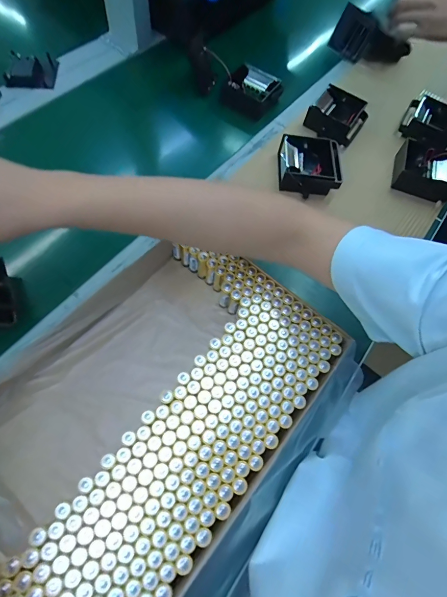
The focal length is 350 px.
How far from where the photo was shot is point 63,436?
0.381 meters

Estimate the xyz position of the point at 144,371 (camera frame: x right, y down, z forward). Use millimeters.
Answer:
(-90, 84, 414)

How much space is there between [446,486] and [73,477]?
327 mm

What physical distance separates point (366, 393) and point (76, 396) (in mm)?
324

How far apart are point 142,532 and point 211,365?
154 mm

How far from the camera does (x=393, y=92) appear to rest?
729mm

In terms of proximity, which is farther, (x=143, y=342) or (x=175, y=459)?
(x=143, y=342)

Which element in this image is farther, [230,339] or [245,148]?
[245,148]

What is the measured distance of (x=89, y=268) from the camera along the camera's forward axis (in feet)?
1.664

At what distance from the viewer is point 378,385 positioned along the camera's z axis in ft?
1.254

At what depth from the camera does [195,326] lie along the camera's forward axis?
17.48 inches

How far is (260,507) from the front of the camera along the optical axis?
336mm

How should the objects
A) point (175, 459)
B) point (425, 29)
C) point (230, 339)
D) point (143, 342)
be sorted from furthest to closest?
point (425, 29), point (143, 342), point (230, 339), point (175, 459)

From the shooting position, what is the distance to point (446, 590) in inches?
6.99

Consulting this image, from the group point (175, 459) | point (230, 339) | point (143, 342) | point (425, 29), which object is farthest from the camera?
point (425, 29)

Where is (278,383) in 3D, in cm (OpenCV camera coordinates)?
(5.9, 8.9, 37.6)

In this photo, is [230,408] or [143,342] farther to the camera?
[143,342]

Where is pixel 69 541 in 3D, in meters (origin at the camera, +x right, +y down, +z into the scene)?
(-0.127, 0.200, 0.306)

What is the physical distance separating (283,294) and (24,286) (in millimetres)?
346

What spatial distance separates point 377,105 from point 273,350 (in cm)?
70.7

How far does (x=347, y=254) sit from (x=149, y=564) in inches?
12.21

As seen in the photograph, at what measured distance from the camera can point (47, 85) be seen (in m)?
0.602

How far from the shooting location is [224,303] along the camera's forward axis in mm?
449
